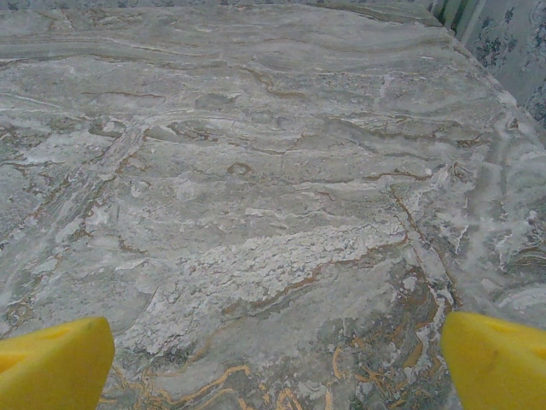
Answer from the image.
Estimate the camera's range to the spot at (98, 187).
approx. 8.0 inches

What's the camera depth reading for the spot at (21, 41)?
approx. 12.4 inches

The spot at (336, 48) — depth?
approx. 12.6 inches

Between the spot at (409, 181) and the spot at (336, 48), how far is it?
approx. 7.0 inches

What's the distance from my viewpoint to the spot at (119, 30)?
approx. 13.1 inches

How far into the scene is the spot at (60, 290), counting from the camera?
approx. 6.3 inches

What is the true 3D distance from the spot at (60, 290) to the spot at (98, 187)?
approx. 2.7 inches

